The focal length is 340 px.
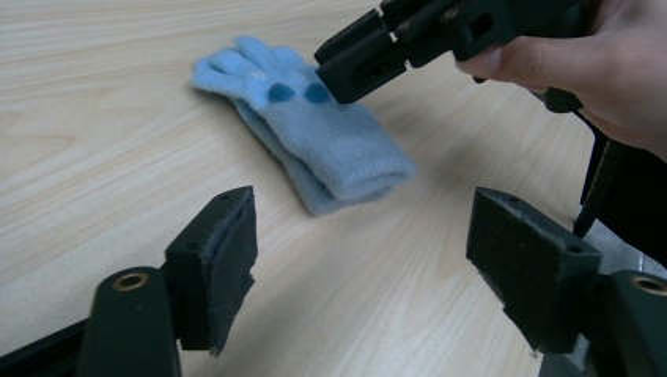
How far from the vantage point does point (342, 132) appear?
177 millimetres

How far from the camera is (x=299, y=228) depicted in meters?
0.169

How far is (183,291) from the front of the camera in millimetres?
68

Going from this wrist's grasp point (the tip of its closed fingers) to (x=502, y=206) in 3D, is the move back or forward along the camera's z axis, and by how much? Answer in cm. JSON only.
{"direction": "back", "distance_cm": 2.7}

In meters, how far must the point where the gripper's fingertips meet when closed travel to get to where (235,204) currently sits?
0.044

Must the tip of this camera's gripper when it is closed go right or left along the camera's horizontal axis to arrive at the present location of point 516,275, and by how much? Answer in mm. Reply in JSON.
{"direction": "right", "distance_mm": 34}

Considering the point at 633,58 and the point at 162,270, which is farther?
the point at 633,58

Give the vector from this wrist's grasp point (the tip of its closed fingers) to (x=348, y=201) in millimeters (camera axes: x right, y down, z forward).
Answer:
(-2, -1, 68)

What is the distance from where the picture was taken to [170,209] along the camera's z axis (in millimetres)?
149

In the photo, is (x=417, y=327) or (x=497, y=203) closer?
(x=497, y=203)

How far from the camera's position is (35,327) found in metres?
0.109

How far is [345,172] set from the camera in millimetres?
163

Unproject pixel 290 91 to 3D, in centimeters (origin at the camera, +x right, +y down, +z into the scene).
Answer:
(-2.3, -5.1, 18.0)

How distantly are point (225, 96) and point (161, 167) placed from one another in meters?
0.063

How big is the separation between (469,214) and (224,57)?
0.185 m

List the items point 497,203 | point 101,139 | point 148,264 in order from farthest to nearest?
point 101,139 → point 148,264 → point 497,203

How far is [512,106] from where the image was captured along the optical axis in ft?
1.156

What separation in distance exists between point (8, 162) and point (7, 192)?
0.048 ft

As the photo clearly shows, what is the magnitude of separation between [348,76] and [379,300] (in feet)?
0.357

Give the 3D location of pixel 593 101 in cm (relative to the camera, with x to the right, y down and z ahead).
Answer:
(11.8, -4.0, 15.3)

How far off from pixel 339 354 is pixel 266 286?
0.041 m

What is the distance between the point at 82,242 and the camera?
0.128m

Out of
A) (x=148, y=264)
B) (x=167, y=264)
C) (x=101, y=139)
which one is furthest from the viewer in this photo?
(x=101, y=139)

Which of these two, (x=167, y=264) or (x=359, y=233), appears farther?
(x=359, y=233)

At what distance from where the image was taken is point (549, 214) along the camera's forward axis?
0.867 feet

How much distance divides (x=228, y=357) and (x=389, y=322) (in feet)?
0.237

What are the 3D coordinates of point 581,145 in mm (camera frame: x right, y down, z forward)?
(266, -47, 364)
